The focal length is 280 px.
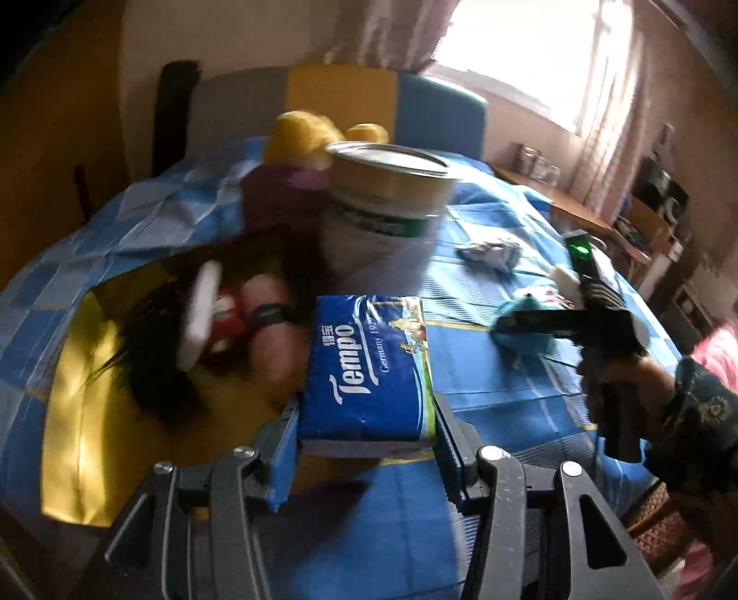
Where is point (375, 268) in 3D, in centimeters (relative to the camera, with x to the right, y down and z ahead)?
(0.8, -4.9, 25.8)

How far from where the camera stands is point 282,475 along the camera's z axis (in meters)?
0.073

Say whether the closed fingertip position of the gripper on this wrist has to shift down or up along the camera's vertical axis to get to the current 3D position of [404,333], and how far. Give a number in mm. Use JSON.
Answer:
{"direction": "up", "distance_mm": 30}

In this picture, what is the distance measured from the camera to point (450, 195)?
0.235m

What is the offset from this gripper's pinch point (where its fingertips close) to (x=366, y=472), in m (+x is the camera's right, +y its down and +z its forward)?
(0.001, 0.076, 0.057)

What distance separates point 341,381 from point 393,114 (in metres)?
1.003

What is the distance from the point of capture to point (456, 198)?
1.980ft

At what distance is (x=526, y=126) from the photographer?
104.6 centimetres

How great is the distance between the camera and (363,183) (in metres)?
0.208

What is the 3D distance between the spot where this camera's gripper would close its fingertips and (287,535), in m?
0.125

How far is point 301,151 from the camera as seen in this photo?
0.264m

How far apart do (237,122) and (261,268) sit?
79.1 centimetres

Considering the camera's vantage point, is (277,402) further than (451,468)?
Yes

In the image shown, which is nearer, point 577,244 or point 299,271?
point 577,244

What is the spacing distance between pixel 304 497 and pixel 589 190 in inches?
73.77

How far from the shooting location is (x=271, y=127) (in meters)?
0.748

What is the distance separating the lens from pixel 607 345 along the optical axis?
0.166 m

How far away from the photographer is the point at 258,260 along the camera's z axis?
31.8 cm

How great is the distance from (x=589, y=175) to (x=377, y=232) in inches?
67.79

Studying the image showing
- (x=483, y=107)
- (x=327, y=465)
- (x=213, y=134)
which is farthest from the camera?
(x=483, y=107)

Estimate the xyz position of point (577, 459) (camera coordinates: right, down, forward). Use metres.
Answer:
(0.207, 0.135, 0.195)

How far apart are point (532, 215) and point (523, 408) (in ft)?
1.877

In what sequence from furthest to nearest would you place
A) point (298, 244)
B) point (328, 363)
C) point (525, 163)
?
point (525, 163) → point (298, 244) → point (328, 363)

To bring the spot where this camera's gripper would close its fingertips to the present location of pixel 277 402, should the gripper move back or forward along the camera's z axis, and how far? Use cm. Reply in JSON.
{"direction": "forward", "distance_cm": 8.7}

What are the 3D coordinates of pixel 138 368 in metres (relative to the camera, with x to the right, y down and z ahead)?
(-0.196, 0.039, 0.182)

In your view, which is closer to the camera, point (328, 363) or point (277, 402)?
point (328, 363)

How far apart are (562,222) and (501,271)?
860 millimetres
